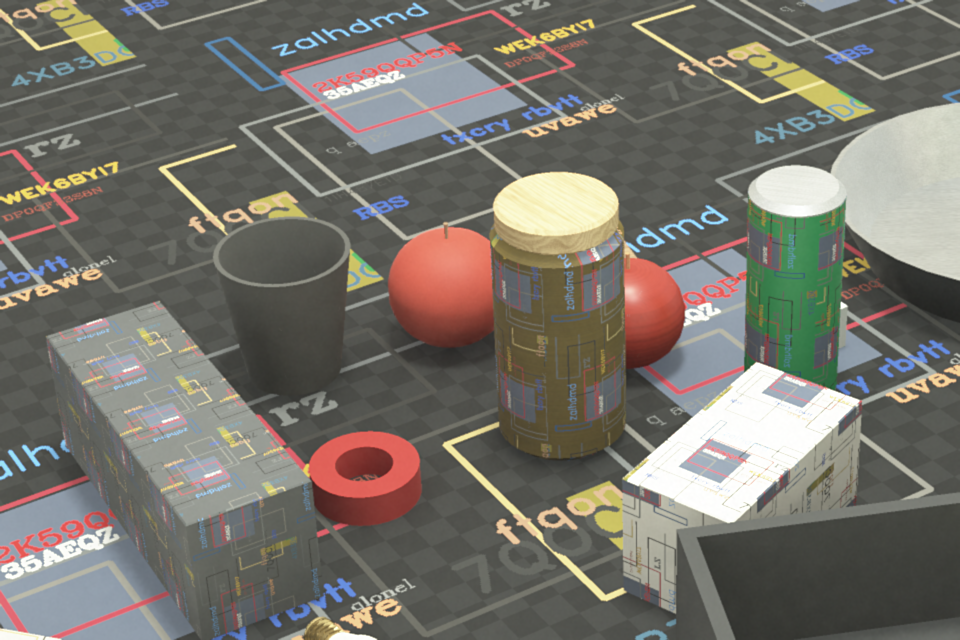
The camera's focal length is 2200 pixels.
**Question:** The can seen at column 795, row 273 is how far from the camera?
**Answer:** Approximately 1196 millimeters.

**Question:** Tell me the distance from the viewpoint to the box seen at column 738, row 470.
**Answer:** Roughly 1084 millimeters from the viewpoint.

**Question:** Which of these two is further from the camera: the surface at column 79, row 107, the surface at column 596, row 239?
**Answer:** The surface at column 79, row 107, it's more distant.

